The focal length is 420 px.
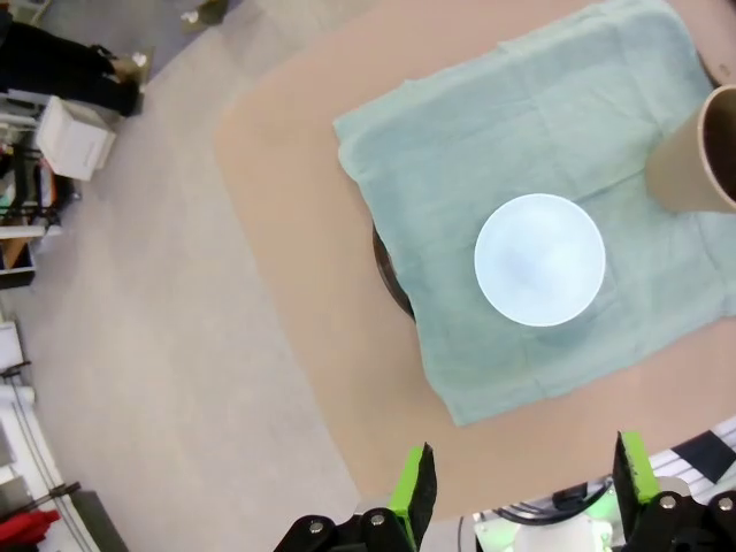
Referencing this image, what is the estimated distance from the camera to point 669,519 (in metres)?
0.061

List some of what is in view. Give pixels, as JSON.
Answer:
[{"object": "pale blue bowl", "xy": [541, 261]}]

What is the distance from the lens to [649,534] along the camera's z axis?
0.063 meters
